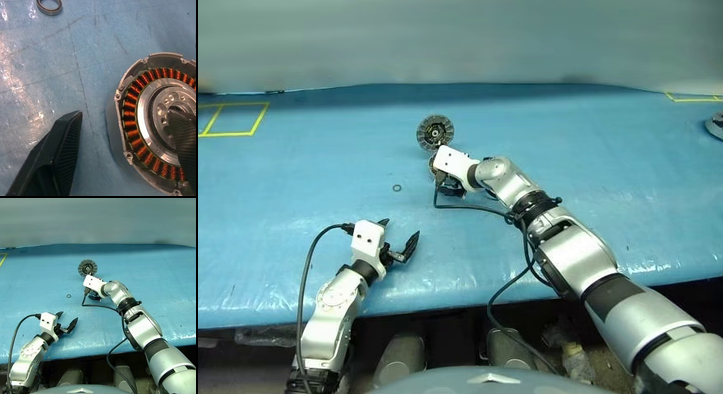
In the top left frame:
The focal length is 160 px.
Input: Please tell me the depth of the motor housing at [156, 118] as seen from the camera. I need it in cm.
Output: I'd say 10.1 centimetres.
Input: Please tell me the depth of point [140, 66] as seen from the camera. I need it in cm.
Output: I'd say 11.5 centimetres.
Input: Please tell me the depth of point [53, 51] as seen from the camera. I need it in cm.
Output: I'd say 12.6 centimetres.
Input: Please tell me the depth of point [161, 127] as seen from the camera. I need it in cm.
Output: I'd say 10.0 centimetres.
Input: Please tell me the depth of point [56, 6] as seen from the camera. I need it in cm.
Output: I'd say 13.9 centimetres.
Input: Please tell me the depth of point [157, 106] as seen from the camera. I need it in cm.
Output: I'd say 10.5 centimetres.
